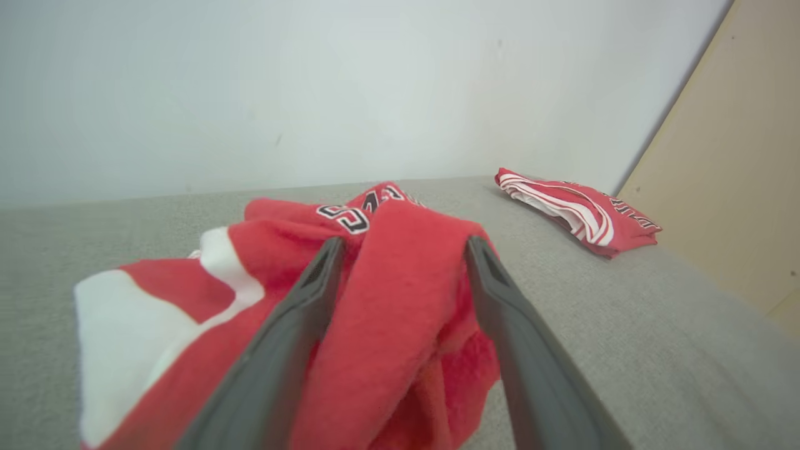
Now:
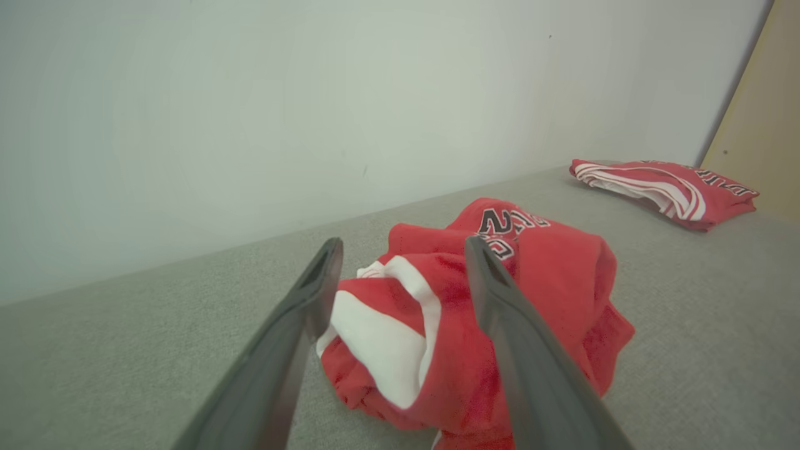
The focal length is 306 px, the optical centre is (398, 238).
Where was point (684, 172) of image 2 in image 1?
[599, 197]
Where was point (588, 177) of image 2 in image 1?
[511, 188]
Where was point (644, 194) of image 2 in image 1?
[559, 212]
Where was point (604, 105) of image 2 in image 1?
[541, 123]
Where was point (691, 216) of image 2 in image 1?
[599, 241]
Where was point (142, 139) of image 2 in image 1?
out of view
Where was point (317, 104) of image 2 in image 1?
[226, 51]
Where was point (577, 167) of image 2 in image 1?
[502, 176]
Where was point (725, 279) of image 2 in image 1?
[621, 309]
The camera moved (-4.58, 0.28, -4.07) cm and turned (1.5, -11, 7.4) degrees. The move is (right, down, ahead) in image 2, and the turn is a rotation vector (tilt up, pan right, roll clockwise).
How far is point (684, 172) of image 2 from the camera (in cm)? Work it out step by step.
In image 1: (599, 197)
Lens distortion: too large to triangulate
Estimated depth: about 40.1 cm
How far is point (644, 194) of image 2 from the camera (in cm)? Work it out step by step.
In image 1: (559, 212)
Lens distortion: small
Without the rotation = (559, 212) rotated by (-1.5, 11, -7.4) degrees = (638, 190)
Shift in x = 638 - 644 = -6 px, too small to triangulate
Estimated depth: about 37.1 cm
